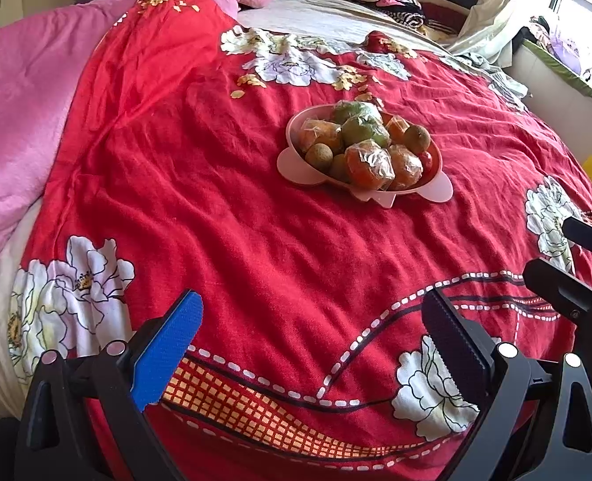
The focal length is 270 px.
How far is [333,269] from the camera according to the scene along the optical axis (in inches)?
7.15

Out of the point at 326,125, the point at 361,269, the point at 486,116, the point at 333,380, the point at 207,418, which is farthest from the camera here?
the point at 486,116

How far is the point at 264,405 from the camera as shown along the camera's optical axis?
0.128m

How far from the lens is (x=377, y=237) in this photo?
0.198 meters

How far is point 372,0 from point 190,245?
1.846m

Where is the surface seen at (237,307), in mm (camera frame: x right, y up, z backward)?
(-35, -39, -154)

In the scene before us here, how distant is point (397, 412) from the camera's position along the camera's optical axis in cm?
13.1

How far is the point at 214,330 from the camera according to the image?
14.4 cm

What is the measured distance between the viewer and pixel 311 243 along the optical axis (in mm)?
192

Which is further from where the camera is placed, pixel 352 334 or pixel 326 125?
pixel 326 125

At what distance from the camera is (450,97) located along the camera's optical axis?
0.337 meters

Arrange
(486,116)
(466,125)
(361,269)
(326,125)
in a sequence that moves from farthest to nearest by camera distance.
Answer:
(486,116), (466,125), (326,125), (361,269)

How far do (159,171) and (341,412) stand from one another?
0.762 feet

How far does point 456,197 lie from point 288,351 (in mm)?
199

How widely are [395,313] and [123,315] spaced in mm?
172

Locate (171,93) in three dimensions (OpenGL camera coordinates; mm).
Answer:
(-165, 186, -289)

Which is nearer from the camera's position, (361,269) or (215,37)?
(361,269)

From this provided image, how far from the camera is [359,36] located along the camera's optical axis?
23.77 inches

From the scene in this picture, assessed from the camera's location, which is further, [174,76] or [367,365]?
[174,76]

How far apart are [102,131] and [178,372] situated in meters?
0.261

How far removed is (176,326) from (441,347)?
9.9 cm

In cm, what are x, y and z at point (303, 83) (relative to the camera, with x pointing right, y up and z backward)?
(0.7, 20.3, -31.4)

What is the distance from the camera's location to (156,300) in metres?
0.144
